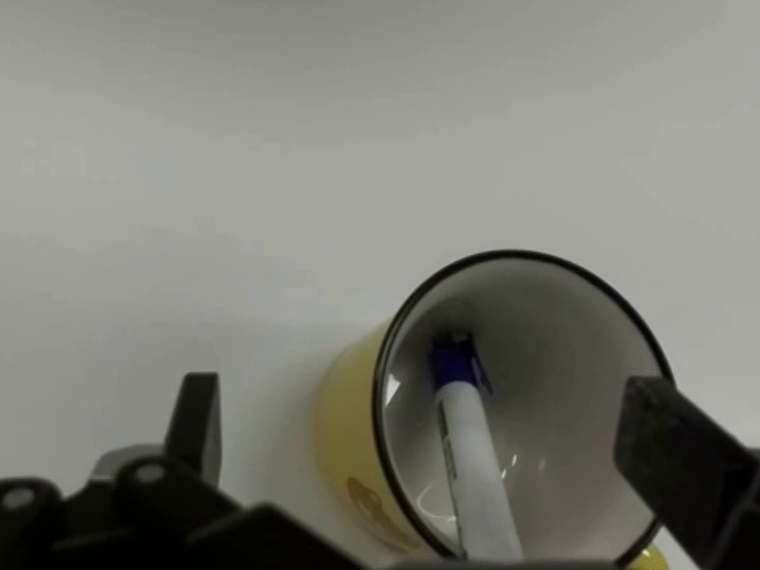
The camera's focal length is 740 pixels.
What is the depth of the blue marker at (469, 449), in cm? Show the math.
Physical size: about 1.4 cm
Edges: (443, 454), (493, 445)
Size in pixels = sqrt((493 - 443)^2 + (454 - 445)^2) = 51 px
Distance from the camera = focal length * physical size / size in pixels = 740 * 1.4 / 51 = 20.3 cm
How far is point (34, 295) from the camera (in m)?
0.27
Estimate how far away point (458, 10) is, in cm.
33.2
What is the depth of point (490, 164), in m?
0.32
